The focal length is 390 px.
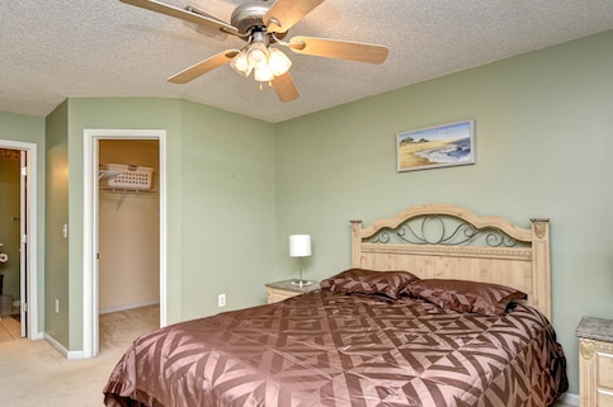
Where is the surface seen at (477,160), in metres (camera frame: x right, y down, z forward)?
(1.38, -0.35, 3.11)

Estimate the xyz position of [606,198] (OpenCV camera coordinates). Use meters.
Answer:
(1.97, -0.03, 2.53)

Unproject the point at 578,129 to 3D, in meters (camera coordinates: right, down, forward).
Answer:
(1.86, -0.51, 2.64)

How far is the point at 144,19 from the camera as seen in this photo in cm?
237

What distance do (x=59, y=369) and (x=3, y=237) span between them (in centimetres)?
330

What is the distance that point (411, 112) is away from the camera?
3.52 m

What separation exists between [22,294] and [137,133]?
2397mm

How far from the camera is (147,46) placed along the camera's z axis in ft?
8.93

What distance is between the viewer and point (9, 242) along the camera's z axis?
18.9 ft

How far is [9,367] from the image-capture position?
3.53m

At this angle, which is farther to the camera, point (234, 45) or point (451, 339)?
point (234, 45)

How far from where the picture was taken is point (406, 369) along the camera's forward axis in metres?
1.58

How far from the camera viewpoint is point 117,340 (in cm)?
431

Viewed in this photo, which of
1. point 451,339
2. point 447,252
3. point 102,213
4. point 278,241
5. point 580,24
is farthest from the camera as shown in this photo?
point 102,213

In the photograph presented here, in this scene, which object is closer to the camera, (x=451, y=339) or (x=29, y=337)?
(x=451, y=339)

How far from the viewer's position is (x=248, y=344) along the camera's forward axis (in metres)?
1.90

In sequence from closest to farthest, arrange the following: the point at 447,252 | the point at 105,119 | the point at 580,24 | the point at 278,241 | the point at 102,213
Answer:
the point at 580,24, the point at 447,252, the point at 105,119, the point at 278,241, the point at 102,213

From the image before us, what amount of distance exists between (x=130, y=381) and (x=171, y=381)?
411 millimetres

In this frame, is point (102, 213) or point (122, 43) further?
point (102, 213)

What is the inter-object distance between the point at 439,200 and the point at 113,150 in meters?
4.74

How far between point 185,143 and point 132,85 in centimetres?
70

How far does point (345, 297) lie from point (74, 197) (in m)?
2.77

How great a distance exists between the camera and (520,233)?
2.81m
